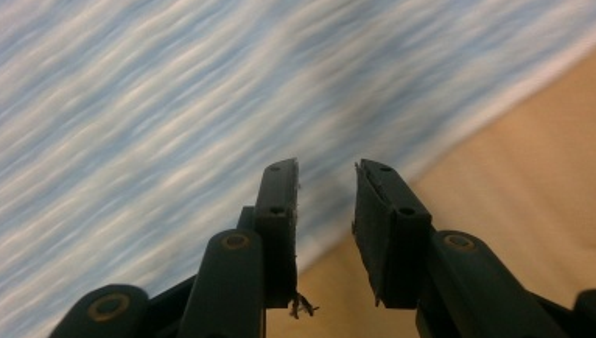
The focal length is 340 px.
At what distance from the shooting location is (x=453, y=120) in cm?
14.1

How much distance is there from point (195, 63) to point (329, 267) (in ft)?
0.331

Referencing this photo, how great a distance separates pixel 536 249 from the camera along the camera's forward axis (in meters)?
0.142

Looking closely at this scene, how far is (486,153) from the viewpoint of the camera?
0.141m

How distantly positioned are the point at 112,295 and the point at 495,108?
15.0 cm

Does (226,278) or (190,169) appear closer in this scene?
(226,278)

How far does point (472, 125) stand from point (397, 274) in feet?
0.298

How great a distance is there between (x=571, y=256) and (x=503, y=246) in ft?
0.097

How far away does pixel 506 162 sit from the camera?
0.142 metres

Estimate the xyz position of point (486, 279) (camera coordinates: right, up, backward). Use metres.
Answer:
(0.034, -0.020, -0.061)

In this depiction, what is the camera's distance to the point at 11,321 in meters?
0.138

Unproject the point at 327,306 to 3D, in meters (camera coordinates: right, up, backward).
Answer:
(0.012, -0.057, -0.141)

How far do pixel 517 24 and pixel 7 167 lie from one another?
221 mm

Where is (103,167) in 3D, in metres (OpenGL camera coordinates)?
(-0.081, 0.001, -0.139)

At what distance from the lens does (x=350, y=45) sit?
0.461 feet

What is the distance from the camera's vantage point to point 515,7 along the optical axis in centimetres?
14.2

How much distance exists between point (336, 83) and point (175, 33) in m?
0.070

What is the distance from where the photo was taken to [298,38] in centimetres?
14.0

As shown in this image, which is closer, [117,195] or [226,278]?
[226,278]

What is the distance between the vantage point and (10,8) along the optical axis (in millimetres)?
137
